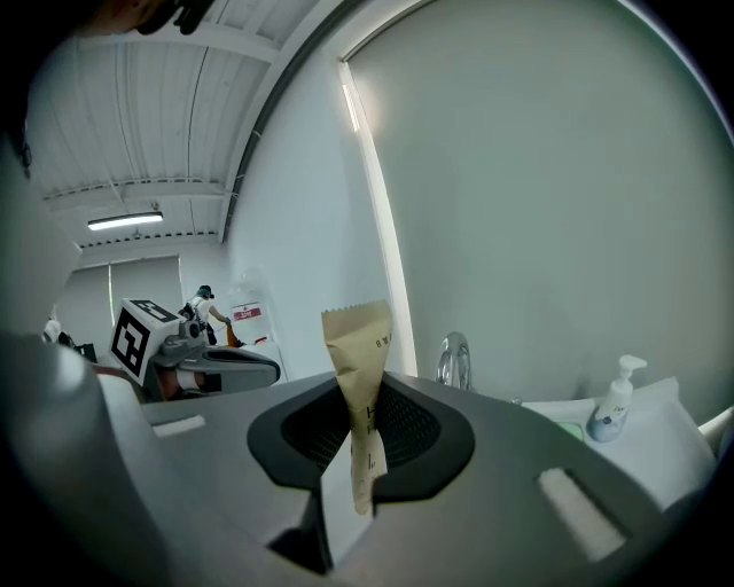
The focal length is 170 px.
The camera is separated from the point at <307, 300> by 74.5 centimetres.
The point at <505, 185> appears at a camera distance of 34.5 centimetres.
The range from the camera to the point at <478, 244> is 41.8 centimetres.
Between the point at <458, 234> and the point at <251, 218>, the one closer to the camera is the point at <458, 234>.
